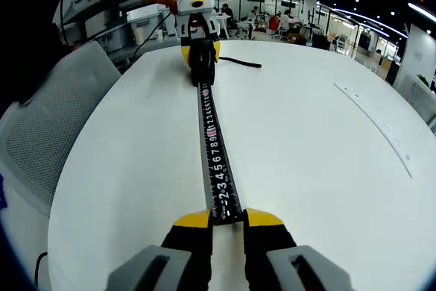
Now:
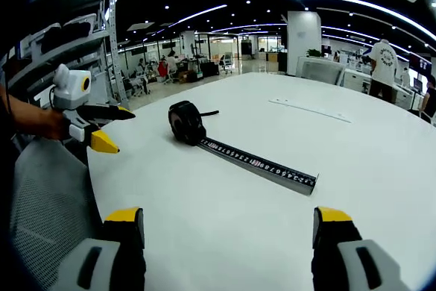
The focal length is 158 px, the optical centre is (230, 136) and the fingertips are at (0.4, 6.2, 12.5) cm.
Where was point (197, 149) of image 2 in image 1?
[193, 90]
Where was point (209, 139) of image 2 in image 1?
[209, 86]
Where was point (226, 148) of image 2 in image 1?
[210, 101]
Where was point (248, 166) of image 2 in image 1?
[202, 129]
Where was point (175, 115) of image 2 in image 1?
[190, 46]
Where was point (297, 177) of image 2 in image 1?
[220, 179]
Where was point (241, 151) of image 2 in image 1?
[215, 111]
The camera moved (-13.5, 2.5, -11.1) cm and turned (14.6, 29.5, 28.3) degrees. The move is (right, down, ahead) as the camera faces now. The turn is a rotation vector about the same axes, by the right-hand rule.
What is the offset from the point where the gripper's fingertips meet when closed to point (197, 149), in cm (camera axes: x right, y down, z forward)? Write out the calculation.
Match in image 1: (193, 90)
Lens distortion: small
Without the rotation = (193, 90) rotated by (-14.6, -29.5, -28.3) degrees = (76, 177)
Parallax in x = 76 - 197 = -121 px
Pixels from centre = 76 - 230 = -154 px
Depth = (focal length * move right - pixels from centre * move ahead) / parallax = (158 * (-13.5) - (-154) * (-11.1)) / (-121) = (-2133 - 1709.4) / (-121) = -3842.4 / (-121) = 31.8 cm
Right of the camera ~ -6.8 cm
Down from the camera ~ 2.7 cm
From the fingertips = (right, down, depth) - fingertips = (-6.8, 2.7, 31.8) - (0.4, 6.2, 12.5) = (-7.2, -3.5, 19.3) cm
Between the fingers? no
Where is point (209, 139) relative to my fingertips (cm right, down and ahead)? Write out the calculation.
Match in image 1: (209, 86)
Lens distortion: small
Without the rotation = (209, 86) rotated by (-14.6, -29.5, -28.3) degrees = (99, 162)
Parallax in x = 99 - 209 = -110 px
Pixels from centre = 99 - 230 = -131 px
Depth = (focal length * move right - pixels from centre * move ahead) / parallax = (158 * (-13.5) - (-131) * (-11.1)) / (-110) = (-2133 - 1454.1) / (-110) = -3587.1 / (-110) = 32.6 cm
Right of the camera = (x - centre x) * depth / focal length = (209 - 230) * 32.6 / 158 = -4.3 cm
Down from the camera = (y - centre y) * depth / focal length = (139 - 136) * 32.6 / 158 = 0.6 cm
From the fingertips = (right, down, depth) - fingertips = (-4.3, 0.6, 32.6) - (0.4, 6.2, 12.5) = (-4.7, -5.6, 20.1) cm
Between the fingers? no
